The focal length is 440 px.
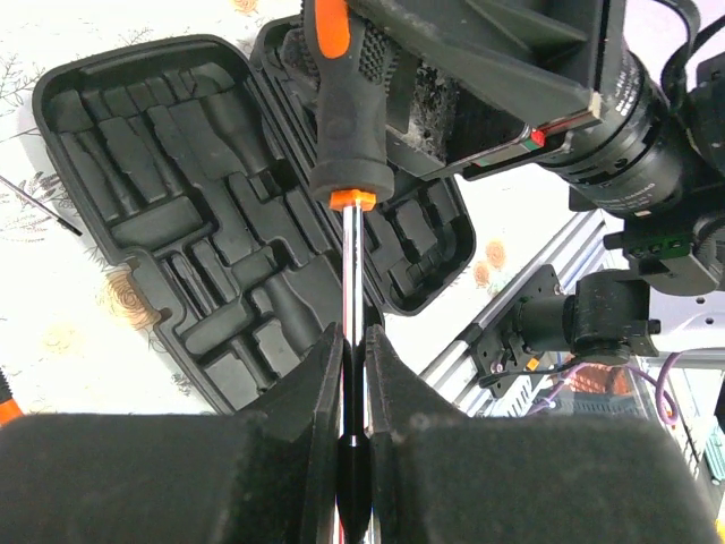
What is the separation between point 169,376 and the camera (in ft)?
0.908

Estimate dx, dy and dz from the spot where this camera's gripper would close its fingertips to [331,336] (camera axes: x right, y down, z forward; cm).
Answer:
(-0.6, -0.2, -1.9)

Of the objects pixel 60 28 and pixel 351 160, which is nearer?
pixel 351 160

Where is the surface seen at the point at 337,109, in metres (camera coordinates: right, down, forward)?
(-0.008, -0.047, 0.123)

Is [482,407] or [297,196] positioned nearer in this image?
[297,196]

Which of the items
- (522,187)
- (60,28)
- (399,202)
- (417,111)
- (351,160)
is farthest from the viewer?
(522,187)

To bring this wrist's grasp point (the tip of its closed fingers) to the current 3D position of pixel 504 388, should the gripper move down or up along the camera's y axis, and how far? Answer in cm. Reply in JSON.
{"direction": "down", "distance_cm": 10.1}

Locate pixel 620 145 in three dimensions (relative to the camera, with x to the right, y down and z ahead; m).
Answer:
(0.110, -0.057, 0.188)

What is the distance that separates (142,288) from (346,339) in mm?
168

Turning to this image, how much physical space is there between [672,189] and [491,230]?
299mm

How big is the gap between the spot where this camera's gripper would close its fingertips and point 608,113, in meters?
0.134

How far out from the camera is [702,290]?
9.89 inches

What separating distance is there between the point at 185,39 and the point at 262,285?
16.6 centimetres

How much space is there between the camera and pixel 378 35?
12.2cm

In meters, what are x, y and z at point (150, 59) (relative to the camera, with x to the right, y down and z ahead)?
(-0.132, -0.134, 0.268)

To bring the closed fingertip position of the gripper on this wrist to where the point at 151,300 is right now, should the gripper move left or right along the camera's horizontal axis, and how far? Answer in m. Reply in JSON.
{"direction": "left", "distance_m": 0.116}

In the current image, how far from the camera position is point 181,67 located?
11.55 inches

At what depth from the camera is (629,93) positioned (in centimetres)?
17.7

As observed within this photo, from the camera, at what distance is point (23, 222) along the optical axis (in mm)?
239

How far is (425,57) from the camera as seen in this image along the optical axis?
0.127m

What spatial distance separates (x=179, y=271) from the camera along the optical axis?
0.263 metres

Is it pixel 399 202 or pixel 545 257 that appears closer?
pixel 399 202

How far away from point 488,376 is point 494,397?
0.030 metres

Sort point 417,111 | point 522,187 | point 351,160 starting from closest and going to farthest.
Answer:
point 351,160
point 417,111
point 522,187

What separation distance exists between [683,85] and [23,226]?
33.8cm

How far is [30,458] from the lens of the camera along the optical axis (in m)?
0.032

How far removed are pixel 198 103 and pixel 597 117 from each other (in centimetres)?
24.9
